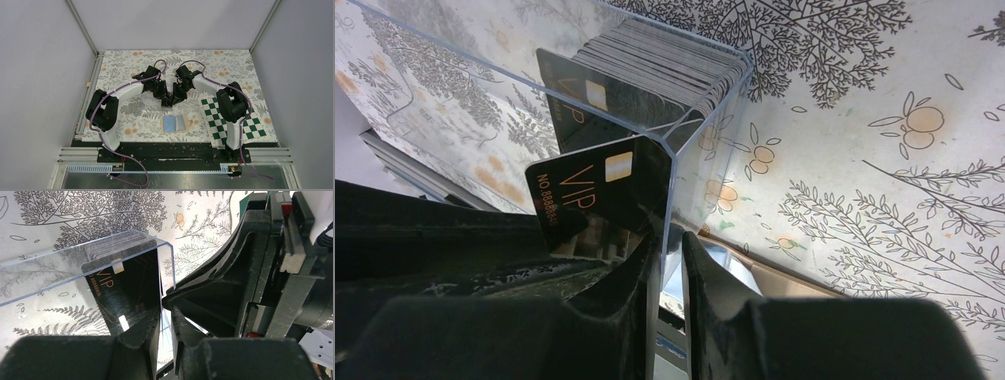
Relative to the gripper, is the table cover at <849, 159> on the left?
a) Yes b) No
b) No
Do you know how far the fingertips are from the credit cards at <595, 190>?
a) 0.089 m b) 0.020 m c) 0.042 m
c) 0.042 m
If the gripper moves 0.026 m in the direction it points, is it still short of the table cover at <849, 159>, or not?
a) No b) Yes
a) No
